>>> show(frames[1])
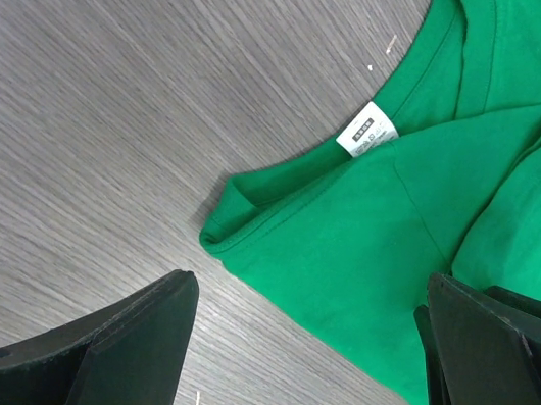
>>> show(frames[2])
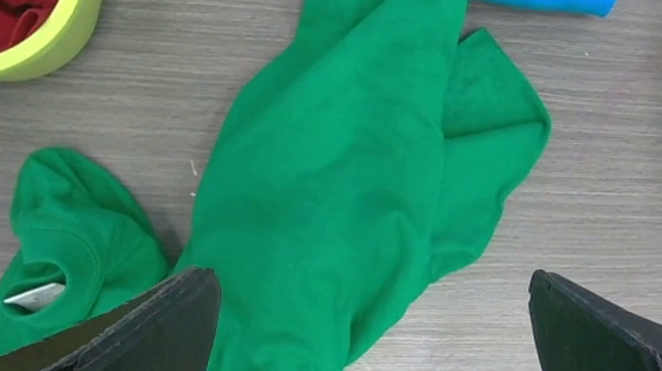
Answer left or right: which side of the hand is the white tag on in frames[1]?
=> right
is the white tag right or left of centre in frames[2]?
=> left
